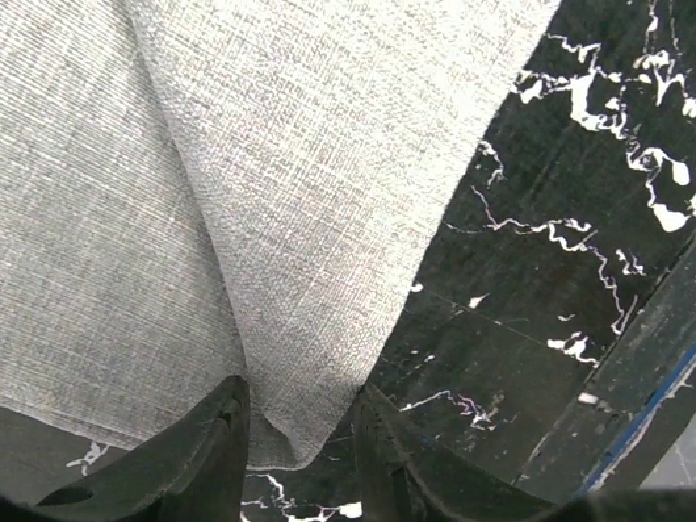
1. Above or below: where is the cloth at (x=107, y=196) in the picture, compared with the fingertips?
Above.
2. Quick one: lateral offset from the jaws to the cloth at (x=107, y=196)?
Left by 4.1 centimetres.
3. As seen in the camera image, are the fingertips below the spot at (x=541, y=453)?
No.
